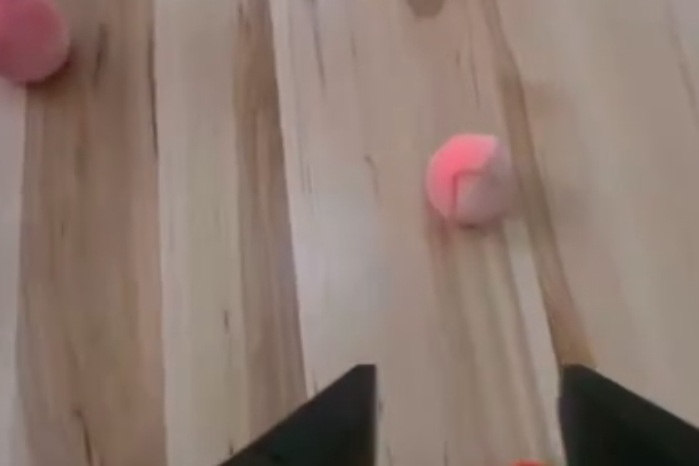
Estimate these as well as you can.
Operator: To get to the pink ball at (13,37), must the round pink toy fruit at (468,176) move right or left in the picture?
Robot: Left.
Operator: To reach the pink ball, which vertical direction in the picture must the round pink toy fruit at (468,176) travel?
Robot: Up.
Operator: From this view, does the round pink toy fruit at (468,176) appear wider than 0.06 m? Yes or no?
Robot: No.
